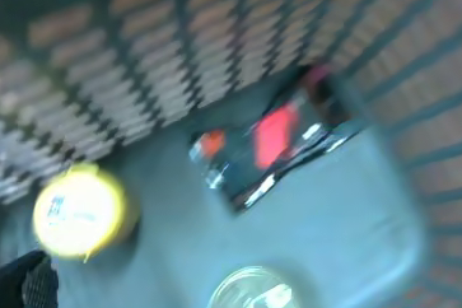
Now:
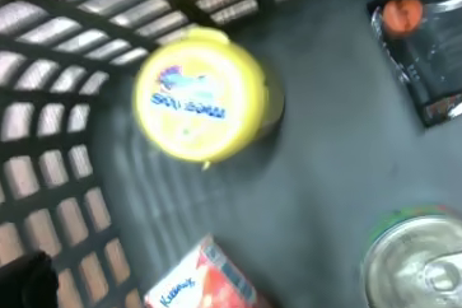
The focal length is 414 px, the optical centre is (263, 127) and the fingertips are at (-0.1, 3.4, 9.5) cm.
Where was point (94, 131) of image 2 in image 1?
out of view
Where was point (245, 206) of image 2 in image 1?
[119, 294]
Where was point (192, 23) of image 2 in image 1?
[69, 161]
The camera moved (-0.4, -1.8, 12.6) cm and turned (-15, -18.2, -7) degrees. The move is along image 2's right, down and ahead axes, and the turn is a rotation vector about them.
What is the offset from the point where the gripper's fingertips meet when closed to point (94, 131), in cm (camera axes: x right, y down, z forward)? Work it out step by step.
Same point in image 1: out of view, so can't triangulate
Estimated depth ≈ 27.0 cm
Right of the camera = (x − centre x) × depth ÷ focal length = (94 − 263) × 27.0 ÷ 414 = -11.0 cm
Down from the camera = (y − centre y) × depth ÷ focal length = (131 − 127) × 27.0 ÷ 414 = 0.3 cm
From the fingertips = (right, down, depth) − fingertips = (-11.0, 0.3, 27.0) − (-0.1, 3.4, 9.5) = (-10.9, -3.1, 17.5) cm
Between the fingers? no
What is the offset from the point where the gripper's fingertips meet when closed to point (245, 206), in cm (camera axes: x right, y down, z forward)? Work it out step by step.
Same point in image 1: (119, 294)
Lens distortion: small
Corrected for the turn = (119, 294) rotated by (15, 18.2, 7) degrees = (250, 162)
Disparity in y = 162 − 206 = -44 px
Pixels from centre = 162 − 127 = 35 px
Depth = (focal length × move down − pixels from centre × move ahead) ÷ disparity = (414 × (-1.8) − 35 × 12.6) ÷ (-44) = (-745.2 − 441) ÷ (-44) = -1186.2 ÷ (-44) = 27.0 cm
Right of the camera = (x − centre x) × depth ÷ focal length = (245 − 263) × 27.0 ÷ 414 = -1.2 cm
Down from the camera = (y − centre y) × depth ÷ focal length = (206 − 127) × 27.0 ÷ 414 = 5.2 cm
From the fingertips = (right, down, depth) − fingertips = (-1.2, 5.2, 27.0) − (-0.1, 3.4, 9.5) = (-1.1, 1.8, 17.5) cm
Between the fingers? no
